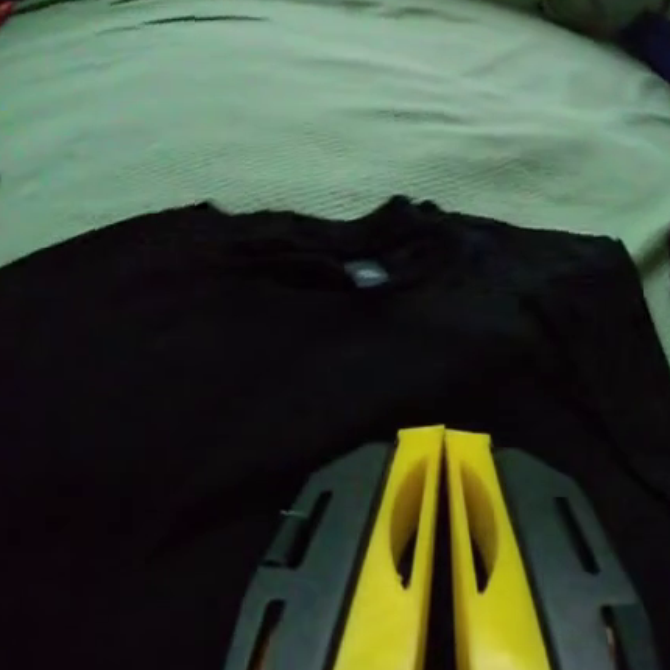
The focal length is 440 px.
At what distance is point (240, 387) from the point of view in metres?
0.367

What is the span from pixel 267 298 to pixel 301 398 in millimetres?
105

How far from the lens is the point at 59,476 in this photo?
30.7cm

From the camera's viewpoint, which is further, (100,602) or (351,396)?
(351,396)

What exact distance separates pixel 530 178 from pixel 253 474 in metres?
0.601

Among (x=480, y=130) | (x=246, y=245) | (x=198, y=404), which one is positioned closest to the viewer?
(x=198, y=404)

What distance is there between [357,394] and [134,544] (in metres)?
0.215

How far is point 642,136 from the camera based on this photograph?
3.103ft

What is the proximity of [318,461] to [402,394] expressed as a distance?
0.094 metres

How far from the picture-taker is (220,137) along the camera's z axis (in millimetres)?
574

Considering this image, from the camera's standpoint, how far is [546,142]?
2.370ft

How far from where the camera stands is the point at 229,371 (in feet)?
1.227

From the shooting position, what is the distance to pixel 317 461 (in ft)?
1.098

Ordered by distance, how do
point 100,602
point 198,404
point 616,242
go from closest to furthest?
point 100,602, point 198,404, point 616,242

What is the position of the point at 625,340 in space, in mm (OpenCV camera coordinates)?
(335, -10, 444)

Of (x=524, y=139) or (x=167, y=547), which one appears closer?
(x=167, y=547)

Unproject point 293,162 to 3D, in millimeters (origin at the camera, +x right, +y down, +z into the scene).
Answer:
(-59, -217, 556)

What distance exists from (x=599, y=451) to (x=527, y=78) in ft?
3.364

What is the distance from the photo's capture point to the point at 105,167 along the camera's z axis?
51.8 centimetres

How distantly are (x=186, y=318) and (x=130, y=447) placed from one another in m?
0.122

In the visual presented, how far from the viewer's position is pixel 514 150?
2.226 ft

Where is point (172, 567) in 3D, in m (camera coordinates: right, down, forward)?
(-0.130, 0.161, 0.291)
